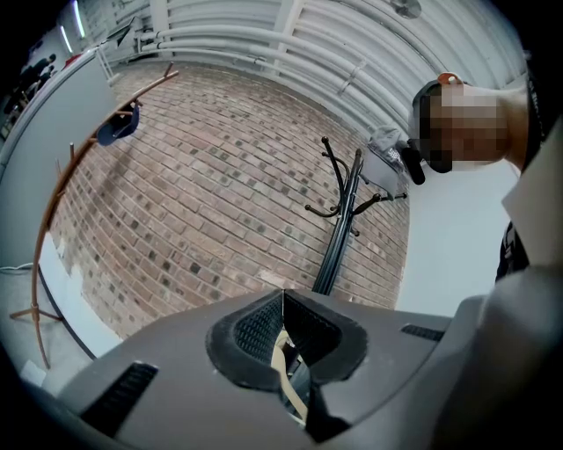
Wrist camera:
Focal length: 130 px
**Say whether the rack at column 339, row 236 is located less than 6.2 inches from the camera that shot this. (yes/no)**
no

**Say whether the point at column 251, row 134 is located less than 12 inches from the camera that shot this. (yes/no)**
no

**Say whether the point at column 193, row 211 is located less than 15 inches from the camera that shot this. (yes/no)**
no

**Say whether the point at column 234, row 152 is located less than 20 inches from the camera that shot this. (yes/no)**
no

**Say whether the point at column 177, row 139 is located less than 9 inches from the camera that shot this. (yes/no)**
no

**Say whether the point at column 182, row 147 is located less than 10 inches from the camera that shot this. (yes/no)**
no

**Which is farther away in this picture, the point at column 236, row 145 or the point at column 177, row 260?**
The point at column 236, row 145 sits farther back.

